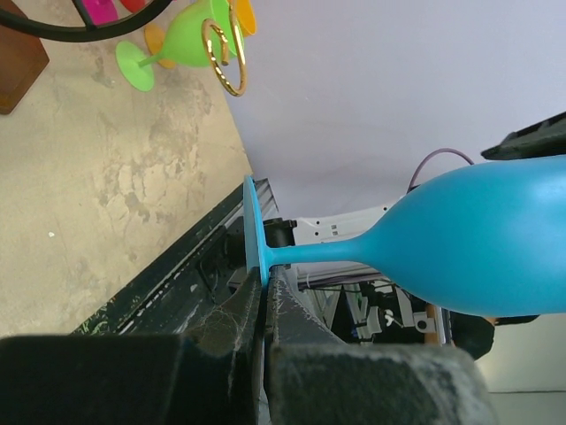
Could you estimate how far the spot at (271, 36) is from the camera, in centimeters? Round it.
~74 centimeters.
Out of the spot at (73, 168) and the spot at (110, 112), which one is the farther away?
The spot at (110, 112).
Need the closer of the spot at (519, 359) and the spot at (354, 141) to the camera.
The spot at (354, 141).
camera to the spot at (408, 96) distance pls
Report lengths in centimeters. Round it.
~72 centimeters.
